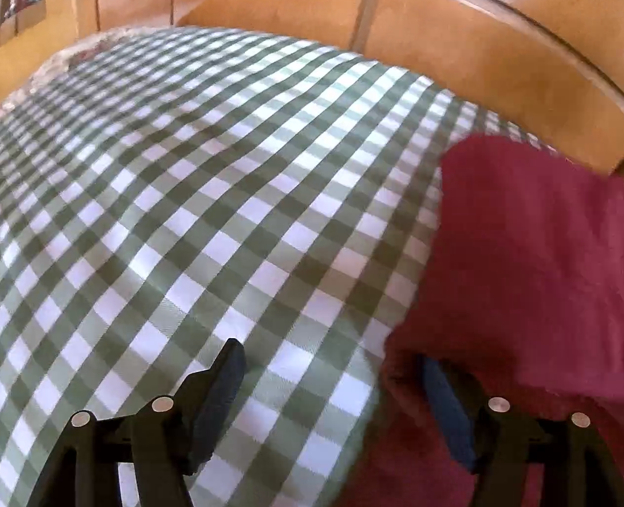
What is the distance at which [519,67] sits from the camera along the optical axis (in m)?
0.25

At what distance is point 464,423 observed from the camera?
0.220 ft

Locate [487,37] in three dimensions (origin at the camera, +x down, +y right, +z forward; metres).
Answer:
(-0.257, 0.196, 0.244)

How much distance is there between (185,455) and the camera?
2.23 inches

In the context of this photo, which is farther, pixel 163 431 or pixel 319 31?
pixel 319 31

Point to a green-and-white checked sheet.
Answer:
(184, 210)

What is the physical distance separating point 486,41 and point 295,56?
0.23 meters

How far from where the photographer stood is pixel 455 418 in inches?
2.88

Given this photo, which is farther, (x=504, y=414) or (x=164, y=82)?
(x=164, y=82)

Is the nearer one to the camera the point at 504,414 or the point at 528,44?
the point at 504,414

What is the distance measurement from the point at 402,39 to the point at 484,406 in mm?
401

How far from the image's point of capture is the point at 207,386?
81 millimetres

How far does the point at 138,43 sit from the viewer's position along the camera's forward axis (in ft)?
1.06

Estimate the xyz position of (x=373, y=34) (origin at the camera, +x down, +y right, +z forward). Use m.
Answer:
(-0.288, 0.074, 0.318)

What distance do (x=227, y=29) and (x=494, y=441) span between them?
0.53m

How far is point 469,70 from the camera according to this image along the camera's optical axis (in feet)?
0.94

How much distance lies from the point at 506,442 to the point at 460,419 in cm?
1.9

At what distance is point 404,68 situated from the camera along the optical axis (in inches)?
13.07
